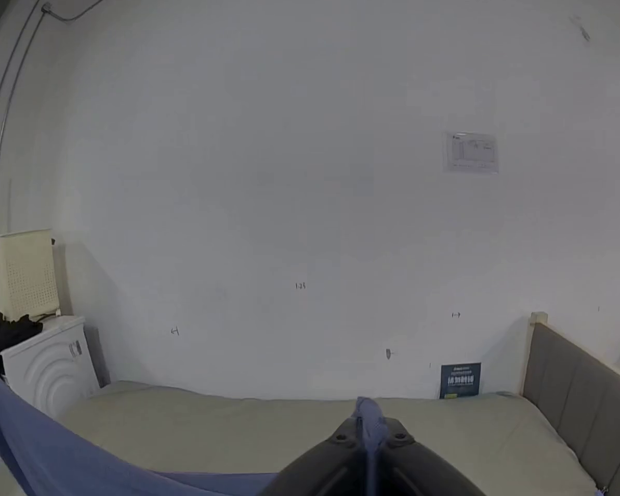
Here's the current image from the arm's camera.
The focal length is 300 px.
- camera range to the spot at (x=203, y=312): 1250 mm
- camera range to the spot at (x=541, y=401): 702 mm
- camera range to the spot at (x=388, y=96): 1039 mm
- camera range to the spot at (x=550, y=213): 910 mm
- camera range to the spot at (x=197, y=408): 1057 mm
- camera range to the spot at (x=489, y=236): 979 mm
